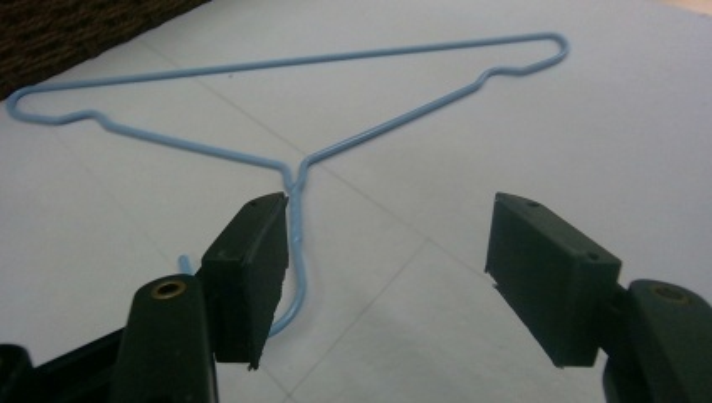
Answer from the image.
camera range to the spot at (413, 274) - 0.169 metres
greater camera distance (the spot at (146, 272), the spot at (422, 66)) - the spot at (422, 66)
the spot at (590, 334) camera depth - 0.070 metres
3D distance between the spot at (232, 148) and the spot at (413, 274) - 0.131 metres
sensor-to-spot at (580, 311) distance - 0.069 metres
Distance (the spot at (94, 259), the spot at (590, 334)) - 0.207 metres
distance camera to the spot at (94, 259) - 0.180 metres
